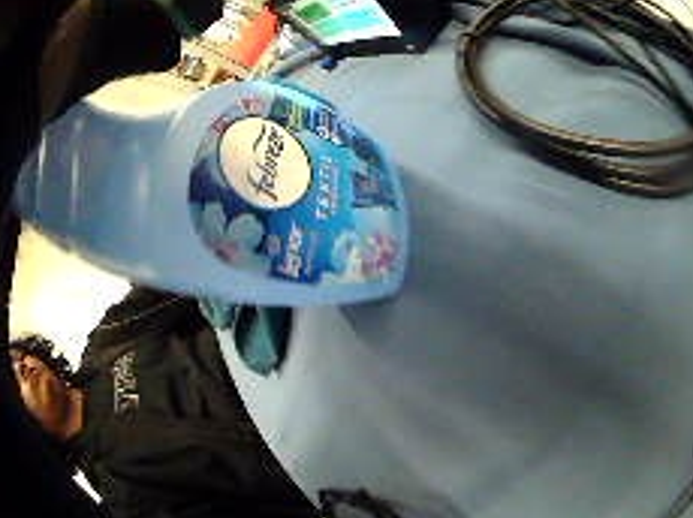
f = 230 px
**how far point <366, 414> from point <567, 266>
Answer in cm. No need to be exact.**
Roughly 12 centimetres

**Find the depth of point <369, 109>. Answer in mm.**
Roughly 154 millimetres

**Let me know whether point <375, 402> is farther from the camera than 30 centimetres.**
Nope

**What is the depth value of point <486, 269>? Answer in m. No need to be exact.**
Roughly 0.09 metres

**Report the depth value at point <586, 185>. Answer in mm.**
Roughly 59 millimetres

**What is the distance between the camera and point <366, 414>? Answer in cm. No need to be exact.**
Roughly 11 centimetres

